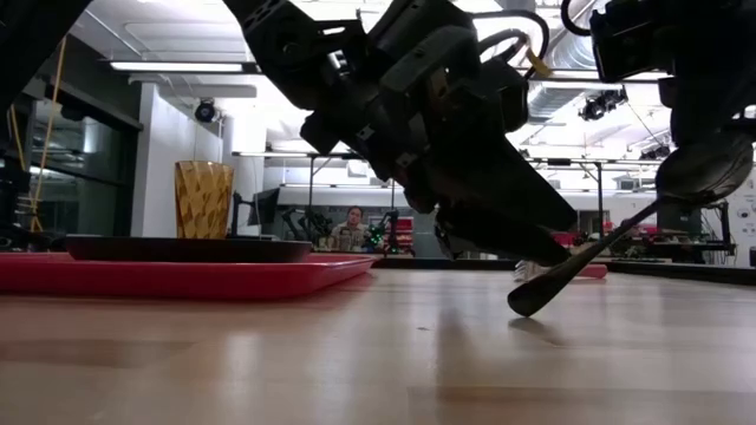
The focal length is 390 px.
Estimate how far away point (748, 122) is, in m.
0.30
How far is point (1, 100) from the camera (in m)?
0.38
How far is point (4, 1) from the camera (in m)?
0.35
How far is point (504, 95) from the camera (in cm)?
26.0
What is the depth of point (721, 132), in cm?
31.2
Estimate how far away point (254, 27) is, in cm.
30.1
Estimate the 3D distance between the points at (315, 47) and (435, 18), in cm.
9.1
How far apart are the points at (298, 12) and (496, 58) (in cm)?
15.5
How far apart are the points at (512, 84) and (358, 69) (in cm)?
12.5
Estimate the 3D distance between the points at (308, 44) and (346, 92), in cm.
4.5
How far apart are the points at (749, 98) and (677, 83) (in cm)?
4.5
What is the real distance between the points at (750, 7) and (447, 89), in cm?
18.8
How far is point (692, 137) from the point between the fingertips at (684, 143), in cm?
0.6
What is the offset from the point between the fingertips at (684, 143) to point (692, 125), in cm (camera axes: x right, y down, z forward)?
0.2, -1.0, -0.4
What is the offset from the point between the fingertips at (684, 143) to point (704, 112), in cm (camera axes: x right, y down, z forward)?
0.7, -1.8, -0.6
